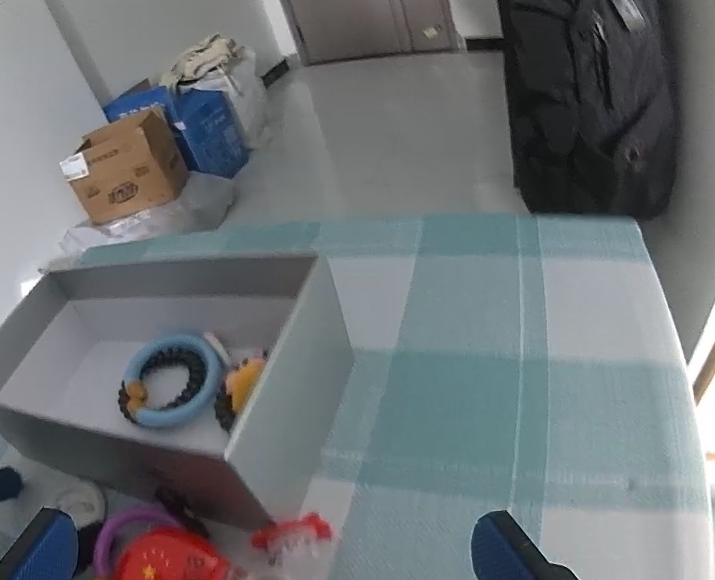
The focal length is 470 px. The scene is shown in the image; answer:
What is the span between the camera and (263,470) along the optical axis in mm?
139

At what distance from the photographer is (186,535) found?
0.150 m

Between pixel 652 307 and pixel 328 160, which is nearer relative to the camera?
pixel 652 307

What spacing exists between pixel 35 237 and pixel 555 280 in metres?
1.200

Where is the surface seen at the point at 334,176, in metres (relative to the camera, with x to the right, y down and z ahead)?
(-0.058, -0.321, 1.312)

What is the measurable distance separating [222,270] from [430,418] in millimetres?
113

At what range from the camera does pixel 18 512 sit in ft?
0.589

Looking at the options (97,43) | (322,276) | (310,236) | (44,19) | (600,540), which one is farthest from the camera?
(97,43)

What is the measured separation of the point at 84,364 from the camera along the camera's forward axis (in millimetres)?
259

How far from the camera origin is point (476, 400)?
19.4 centimetres

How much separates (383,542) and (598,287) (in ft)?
0.556

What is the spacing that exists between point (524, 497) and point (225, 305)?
0.159 m

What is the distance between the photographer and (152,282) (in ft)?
0.745

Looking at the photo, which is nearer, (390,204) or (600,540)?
(600,540)

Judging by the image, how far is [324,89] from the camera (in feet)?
6.564

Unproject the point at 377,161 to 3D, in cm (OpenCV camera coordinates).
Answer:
(6.4, -37.2, 133.4)

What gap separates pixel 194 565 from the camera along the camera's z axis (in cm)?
14.2

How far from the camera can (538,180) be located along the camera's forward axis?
18.38 inches

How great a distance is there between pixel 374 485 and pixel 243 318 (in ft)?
0.339

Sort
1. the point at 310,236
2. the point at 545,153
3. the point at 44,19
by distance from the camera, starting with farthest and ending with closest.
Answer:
1. the point at 44,19
2. the point at 545,153
3. the point at 310,236

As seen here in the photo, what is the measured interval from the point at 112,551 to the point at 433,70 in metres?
2.174

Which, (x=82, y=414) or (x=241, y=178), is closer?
(x=82, y=414)

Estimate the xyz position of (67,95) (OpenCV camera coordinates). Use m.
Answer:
(-0.770, -0.593, 1.071)
